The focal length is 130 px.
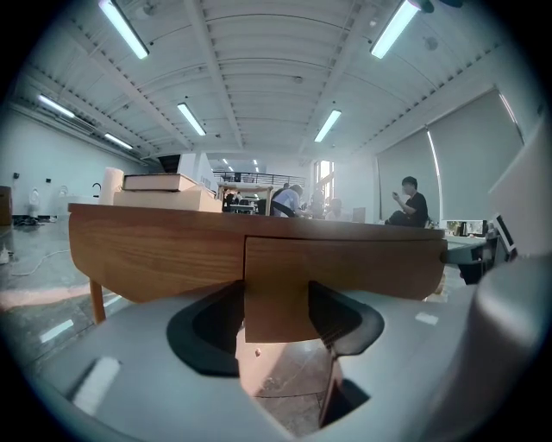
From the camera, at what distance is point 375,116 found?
2.086 m

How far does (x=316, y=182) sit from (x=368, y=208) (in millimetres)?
2658

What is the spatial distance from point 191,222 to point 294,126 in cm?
388.7

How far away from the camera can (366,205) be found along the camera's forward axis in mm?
3461

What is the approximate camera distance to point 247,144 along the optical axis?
13.261 feet

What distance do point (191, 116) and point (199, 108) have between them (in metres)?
0.362

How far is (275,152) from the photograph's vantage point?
413.6cm

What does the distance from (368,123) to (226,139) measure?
4183 millimetres

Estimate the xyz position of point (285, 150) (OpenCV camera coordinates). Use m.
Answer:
(0.354, -2.322, 4.126)

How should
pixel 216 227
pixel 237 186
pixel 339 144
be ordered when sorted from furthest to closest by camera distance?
pixel 339 144
pixel 237 186
pixel 216 227

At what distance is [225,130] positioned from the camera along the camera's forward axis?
3.289 m

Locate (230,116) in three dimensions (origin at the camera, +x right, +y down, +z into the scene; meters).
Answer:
(-1.084, -2.473, 2.595)

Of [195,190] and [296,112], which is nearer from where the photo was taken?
[195,190]

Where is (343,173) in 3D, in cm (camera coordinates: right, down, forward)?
(267.1, -176.3, 462.3)

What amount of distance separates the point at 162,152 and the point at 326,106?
560.6 centimetres

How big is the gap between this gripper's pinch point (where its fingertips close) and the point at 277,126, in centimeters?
395.0

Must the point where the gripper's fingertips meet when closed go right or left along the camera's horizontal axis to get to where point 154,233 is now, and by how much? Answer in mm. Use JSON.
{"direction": "left", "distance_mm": 128}

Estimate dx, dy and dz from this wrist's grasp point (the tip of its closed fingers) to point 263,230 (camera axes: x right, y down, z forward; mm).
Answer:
(-18, -43, 1)

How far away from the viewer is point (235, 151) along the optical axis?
408.2 centimetres

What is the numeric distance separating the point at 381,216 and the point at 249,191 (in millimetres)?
3806

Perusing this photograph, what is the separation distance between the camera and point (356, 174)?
3895mm

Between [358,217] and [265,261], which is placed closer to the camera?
[265,261]

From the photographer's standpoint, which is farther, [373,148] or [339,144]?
[339,144]

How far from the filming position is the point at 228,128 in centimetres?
317.6

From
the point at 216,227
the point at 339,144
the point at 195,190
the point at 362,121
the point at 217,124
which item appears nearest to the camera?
the point at 216,227

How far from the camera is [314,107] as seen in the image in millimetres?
2293
